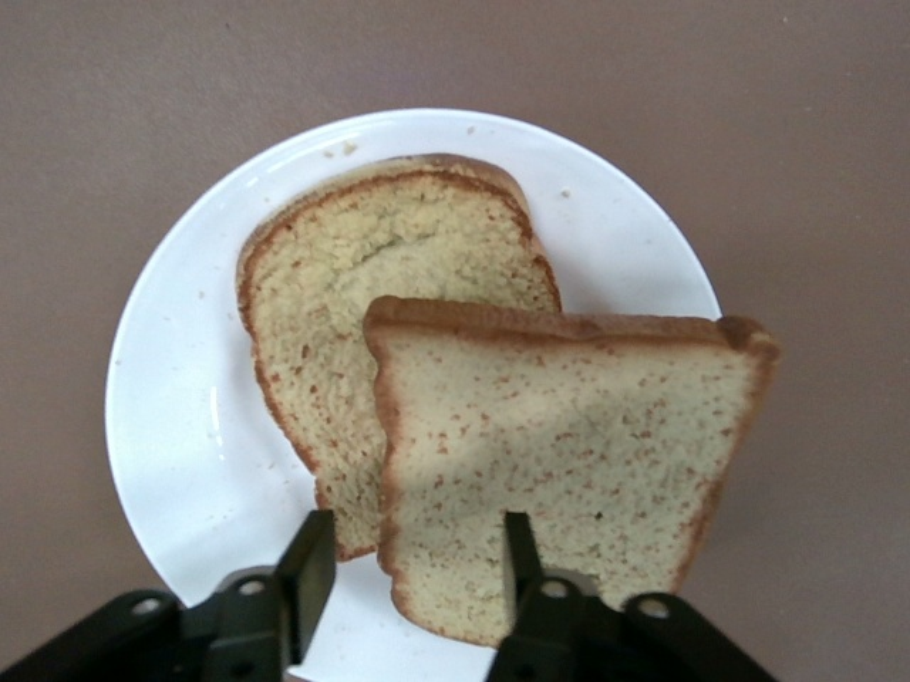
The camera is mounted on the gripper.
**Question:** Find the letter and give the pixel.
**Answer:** letter not visible

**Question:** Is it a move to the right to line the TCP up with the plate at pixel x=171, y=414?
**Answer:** no

